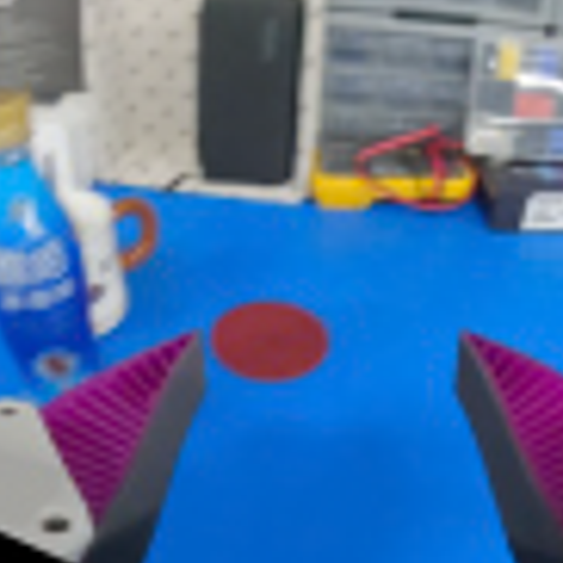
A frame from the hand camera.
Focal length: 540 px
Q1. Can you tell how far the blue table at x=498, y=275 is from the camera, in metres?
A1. 0.486 meters

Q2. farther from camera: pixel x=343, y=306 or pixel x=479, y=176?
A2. Pixel x=479, y=176

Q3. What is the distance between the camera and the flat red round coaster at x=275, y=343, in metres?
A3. 0.415 meters

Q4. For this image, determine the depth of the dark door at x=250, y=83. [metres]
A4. 0.513 meters

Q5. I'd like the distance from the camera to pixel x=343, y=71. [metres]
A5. 0.595 meters

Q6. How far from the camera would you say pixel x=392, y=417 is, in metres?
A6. 0.357 meters

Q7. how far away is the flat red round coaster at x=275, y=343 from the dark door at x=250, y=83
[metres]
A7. 0.264 meters

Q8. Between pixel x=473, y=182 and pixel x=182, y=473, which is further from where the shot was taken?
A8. Pixel x=473, y=182

